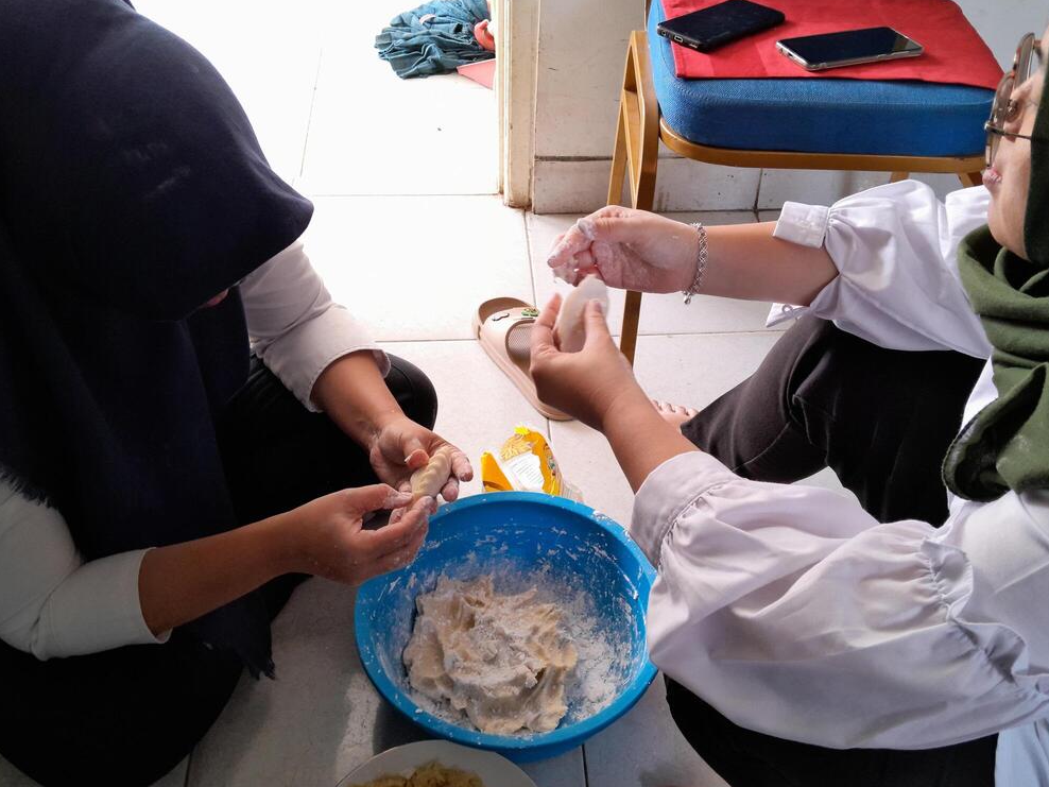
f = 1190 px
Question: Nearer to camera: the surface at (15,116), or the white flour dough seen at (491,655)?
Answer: the surface at (15,116)

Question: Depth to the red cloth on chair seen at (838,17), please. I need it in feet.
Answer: 5.0 ft

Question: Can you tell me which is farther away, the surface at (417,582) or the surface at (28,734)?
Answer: the surface at (417,582)

